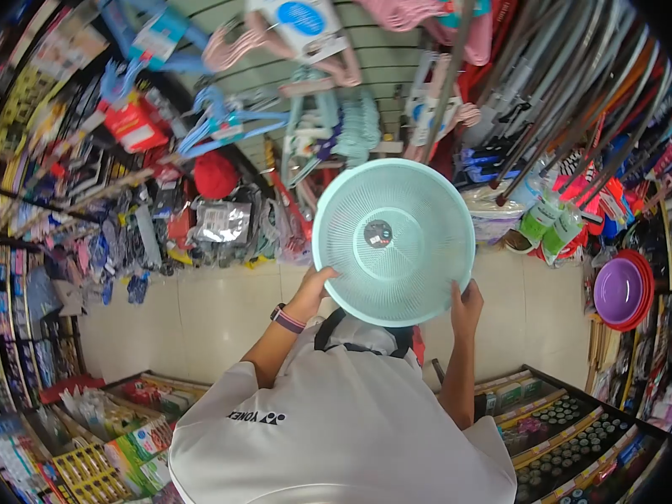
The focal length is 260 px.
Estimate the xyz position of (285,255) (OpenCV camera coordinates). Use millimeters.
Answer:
(-265, 17, 1336)

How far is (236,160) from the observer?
33.80 inches

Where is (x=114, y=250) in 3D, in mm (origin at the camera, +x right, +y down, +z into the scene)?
(-1442, -19, 1225)

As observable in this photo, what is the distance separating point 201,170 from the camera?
2.468 feet

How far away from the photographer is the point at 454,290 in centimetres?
44.8

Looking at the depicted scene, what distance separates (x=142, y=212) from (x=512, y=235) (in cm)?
198.6

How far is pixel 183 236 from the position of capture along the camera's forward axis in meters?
1.061

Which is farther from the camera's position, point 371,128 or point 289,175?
point 289,175

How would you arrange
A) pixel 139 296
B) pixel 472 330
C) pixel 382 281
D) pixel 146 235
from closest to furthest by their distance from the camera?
pixel 472 330 < pixel 382 281 < pixel 146 235 < pixel 139 296

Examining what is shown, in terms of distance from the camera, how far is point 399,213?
1.873 feet

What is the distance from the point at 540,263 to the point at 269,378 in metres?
1.805

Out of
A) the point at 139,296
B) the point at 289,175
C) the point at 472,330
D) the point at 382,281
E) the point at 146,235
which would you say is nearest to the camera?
the point at 472,330

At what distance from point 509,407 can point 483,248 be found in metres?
1.023

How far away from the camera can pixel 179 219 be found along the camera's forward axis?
3.369ft

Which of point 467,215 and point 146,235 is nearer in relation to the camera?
point 467,215

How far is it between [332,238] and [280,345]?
241 mm

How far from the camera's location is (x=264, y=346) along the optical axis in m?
0.423

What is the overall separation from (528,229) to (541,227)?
71 mm

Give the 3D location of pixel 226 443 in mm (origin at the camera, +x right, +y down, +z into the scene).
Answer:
(-104, 185, 181)

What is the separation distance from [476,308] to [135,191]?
1.664 metres

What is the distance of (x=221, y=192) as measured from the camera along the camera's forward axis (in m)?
0.874

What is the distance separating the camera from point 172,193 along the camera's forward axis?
98.8 cm

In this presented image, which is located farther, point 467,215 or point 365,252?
point 365,252
